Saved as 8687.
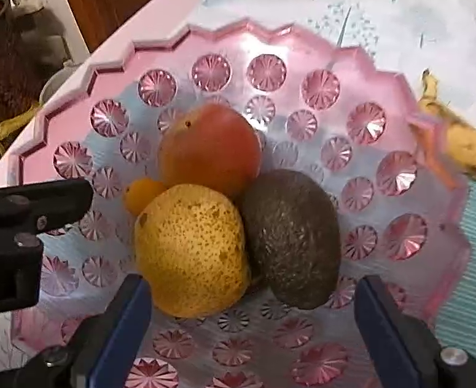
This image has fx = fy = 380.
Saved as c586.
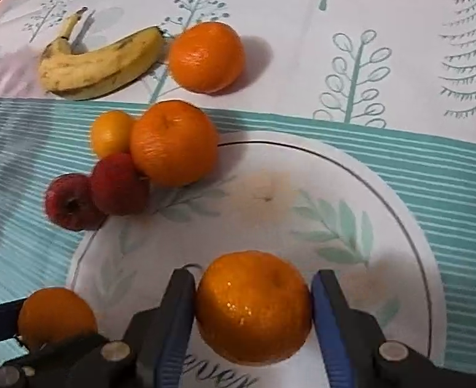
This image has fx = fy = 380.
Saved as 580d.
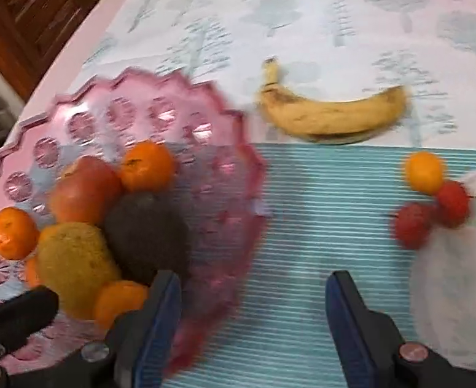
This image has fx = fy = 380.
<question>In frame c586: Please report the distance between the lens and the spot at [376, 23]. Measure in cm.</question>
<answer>21 cm</answer>
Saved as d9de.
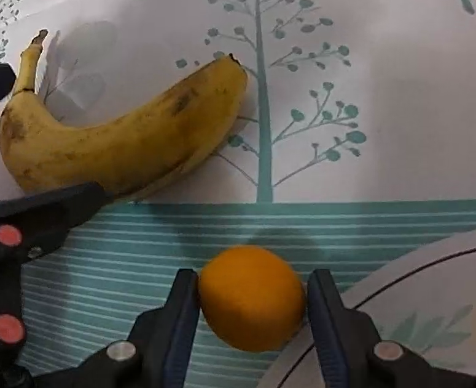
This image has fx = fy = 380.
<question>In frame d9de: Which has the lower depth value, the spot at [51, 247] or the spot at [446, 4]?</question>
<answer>the spot at [51, 247]</answer>
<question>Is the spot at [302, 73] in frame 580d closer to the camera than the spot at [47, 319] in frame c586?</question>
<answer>no</answer>
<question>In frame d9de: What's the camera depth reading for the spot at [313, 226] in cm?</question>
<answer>14 cm</answer>
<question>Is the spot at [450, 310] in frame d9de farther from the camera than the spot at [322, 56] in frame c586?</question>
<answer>no</answer>
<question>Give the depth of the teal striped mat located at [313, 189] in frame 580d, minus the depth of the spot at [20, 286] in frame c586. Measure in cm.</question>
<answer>7 cm</answer>
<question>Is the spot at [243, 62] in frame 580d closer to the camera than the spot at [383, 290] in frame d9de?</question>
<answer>no</answer>
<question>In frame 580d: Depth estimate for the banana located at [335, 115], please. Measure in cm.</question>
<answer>29 cm</answer>
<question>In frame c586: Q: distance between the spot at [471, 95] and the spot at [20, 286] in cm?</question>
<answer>30 cm</answer>
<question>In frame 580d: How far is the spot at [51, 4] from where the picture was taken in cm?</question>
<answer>126 cm</answer>
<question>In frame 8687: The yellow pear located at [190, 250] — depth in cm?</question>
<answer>17 cm</answer>
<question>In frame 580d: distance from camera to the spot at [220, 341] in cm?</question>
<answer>25 cm</answer>
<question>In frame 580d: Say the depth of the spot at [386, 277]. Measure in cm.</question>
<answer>25 cm</answer>
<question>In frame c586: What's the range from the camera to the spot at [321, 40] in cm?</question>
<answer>22 cm</answer>
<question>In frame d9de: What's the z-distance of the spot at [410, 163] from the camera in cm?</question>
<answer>13 cm</answer>
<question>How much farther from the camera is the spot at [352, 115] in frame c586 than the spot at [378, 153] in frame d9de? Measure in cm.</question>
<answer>5 cm</answer>
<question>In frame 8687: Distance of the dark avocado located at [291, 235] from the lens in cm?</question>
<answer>19 cm</answer>
